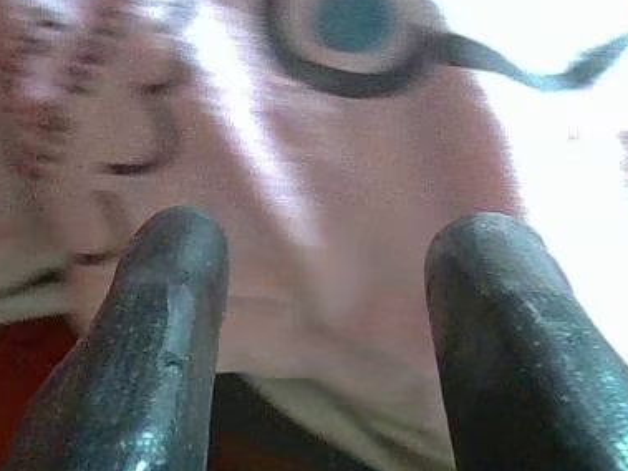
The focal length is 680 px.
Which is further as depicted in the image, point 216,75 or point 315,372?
point 315,372

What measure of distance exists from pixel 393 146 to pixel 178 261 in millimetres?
150

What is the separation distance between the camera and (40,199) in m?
0.286

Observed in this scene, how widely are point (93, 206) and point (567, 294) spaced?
0.224 meters

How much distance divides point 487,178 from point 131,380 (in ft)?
0.584

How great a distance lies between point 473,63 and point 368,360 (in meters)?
0.118

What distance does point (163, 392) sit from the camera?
0.061m

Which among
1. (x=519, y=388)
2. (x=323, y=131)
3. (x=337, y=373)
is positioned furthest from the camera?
(x=337, y=373)

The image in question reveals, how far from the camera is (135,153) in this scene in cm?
24.6

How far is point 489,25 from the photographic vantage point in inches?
8.85

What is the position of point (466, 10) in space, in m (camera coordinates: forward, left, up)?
(0.226, -0.051, 0.076)

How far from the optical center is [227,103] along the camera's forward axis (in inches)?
9.09

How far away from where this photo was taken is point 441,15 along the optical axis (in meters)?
0.226

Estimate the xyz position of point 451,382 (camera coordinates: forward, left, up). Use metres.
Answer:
(0.092, -0.018, -0.020)

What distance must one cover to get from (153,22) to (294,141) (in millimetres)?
70

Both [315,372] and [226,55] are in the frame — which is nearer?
[226,55]

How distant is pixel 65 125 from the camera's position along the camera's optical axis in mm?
260

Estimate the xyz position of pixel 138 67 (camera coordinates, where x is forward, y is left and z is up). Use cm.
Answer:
(23.9, 6.5, 6.1)

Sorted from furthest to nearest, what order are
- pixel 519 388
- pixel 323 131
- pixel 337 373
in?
pixel 337 373 → pixel 323 131 → pixel 519 388

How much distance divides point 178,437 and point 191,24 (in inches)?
7.84

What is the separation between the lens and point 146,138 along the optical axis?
0.242 meters

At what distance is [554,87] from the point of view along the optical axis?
0.222 metres
